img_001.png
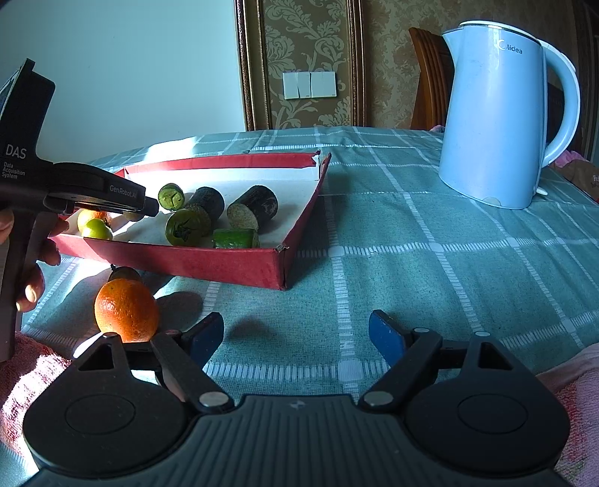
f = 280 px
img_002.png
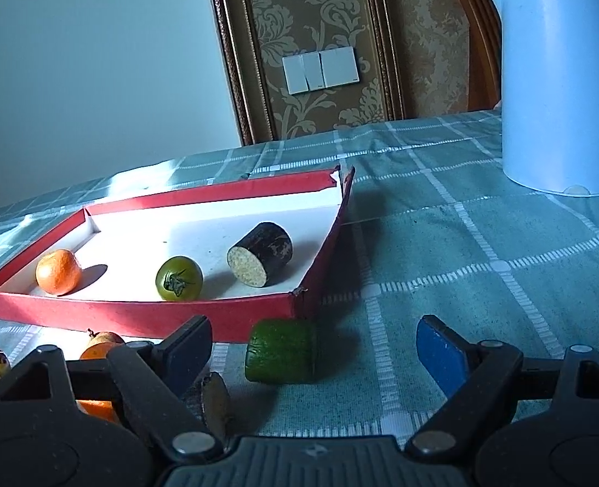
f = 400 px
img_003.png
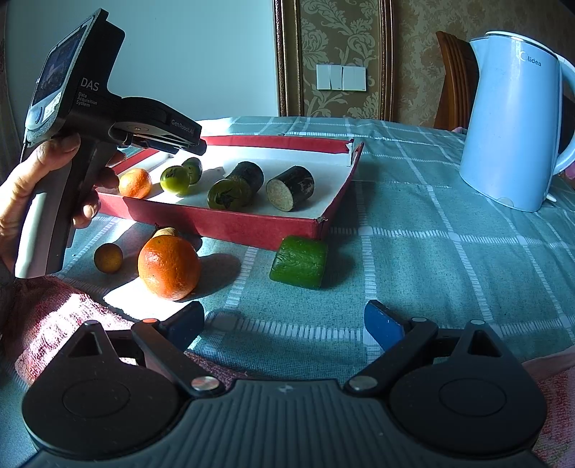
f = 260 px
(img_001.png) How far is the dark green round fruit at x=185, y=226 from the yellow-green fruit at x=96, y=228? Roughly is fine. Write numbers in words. eleven centimetres
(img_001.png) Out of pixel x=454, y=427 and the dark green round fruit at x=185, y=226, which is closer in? pixel x=454, y=427
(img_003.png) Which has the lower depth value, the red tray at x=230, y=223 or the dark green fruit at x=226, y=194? the red tray
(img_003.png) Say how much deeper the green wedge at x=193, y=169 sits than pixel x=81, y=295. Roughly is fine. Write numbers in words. fourteen centimetres
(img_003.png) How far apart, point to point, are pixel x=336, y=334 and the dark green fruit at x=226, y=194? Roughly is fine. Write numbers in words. fifteen centimetres
